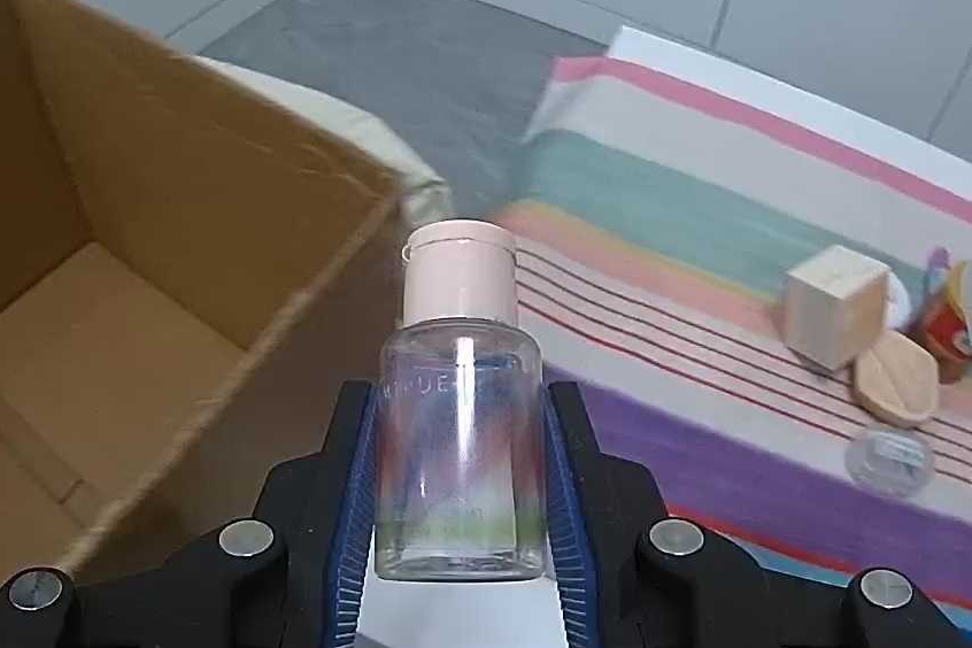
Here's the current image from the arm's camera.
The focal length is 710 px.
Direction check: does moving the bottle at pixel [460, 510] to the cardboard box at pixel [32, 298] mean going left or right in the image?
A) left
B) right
A) left
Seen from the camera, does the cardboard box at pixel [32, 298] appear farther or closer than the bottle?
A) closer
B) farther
B) farther
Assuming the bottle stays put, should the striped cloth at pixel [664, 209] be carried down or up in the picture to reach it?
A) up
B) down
B) down
